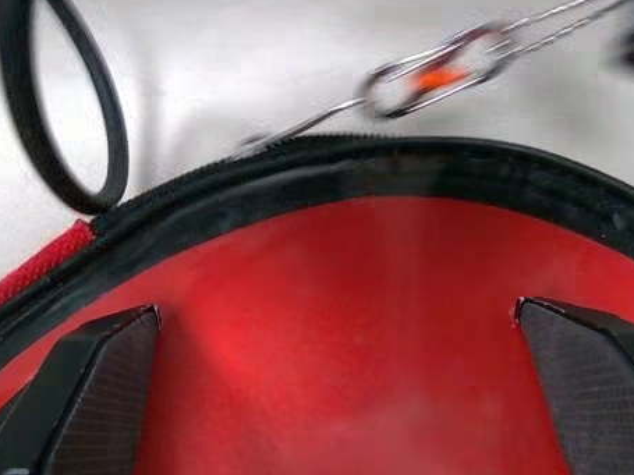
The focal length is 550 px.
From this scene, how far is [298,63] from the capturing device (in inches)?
5.48

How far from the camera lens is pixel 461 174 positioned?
12.0 centimetres

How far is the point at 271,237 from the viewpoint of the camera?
0.360 feet

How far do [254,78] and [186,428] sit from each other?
0.085m

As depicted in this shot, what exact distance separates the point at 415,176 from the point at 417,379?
0.140 feet

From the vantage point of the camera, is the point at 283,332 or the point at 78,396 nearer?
the point at 78,396

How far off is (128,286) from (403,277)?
5.3cm

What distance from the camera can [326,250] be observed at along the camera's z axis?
0.361 feet

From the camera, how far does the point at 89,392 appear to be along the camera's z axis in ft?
0.221

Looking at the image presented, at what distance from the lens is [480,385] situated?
101 millimetres

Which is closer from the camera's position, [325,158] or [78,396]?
[78,396]

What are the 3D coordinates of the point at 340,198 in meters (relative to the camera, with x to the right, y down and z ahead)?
(0.005, -0.008, 0.115)

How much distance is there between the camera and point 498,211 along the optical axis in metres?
0.118

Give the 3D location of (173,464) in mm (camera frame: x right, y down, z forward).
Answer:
(-24, 39, 89)

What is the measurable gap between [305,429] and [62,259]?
54 mm

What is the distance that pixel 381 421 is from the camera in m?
0.097

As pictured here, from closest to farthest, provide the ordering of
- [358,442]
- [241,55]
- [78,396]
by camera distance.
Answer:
[78,396]
[358,442]
[241,55]

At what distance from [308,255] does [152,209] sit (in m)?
0.032

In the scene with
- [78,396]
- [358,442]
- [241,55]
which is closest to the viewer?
[78,396]

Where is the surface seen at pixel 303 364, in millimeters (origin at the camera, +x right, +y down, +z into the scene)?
(-3, 24, 100)

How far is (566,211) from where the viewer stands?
4.73 inches

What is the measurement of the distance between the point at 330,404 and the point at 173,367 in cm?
2.9

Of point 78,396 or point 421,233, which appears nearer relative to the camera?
point 78,396
